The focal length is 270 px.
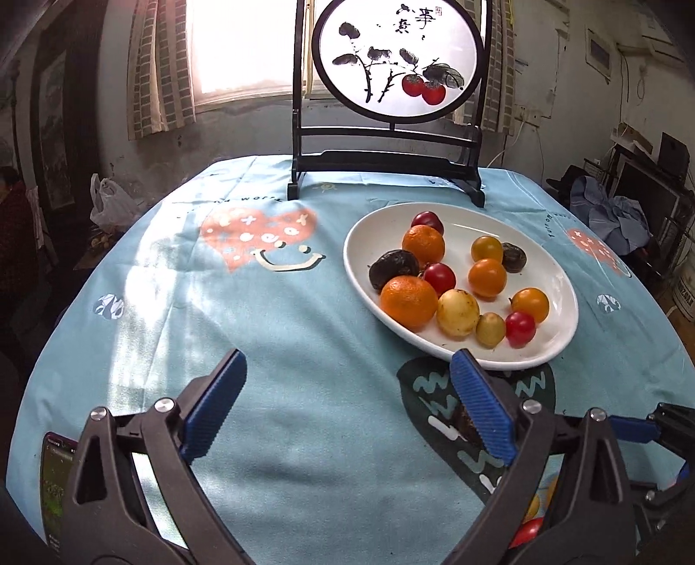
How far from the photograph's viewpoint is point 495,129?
828mm

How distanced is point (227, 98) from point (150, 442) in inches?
47.53

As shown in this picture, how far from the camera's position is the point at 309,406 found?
0.163 meters

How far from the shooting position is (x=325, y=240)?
1.040 ft

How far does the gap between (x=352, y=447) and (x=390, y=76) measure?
514 mm

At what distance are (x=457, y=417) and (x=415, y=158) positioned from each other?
0.446 meters

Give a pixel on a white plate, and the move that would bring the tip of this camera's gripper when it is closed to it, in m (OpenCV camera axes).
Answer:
(560, 278), offset (0.246, -0.031, 0.104)

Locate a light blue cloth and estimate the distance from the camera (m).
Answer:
[269,330], 0.208 m

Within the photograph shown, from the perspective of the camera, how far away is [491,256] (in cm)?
26.2

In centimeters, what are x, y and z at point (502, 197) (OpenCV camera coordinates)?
(32.3, -16.2, 47.4)

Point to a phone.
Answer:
(57, 478)

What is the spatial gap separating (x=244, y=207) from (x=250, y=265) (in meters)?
0.142

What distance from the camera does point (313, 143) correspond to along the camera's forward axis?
0.984 m

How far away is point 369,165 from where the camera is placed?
467 mm

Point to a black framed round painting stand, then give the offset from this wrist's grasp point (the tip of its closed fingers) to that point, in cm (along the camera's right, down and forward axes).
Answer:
(387,170), offset (7.4, -23.3, 34.0)

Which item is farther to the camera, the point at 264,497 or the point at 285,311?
the point at 285,311

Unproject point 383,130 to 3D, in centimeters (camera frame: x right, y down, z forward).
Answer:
(6.4, -26.2, 42.8)

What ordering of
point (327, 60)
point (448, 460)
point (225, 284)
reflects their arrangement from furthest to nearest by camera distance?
point (327, 60) → point (225, 284) → point (448, 460)

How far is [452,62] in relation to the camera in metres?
0.327

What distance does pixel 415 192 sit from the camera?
450mm

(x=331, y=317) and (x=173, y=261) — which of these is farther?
(x=173, y=261)
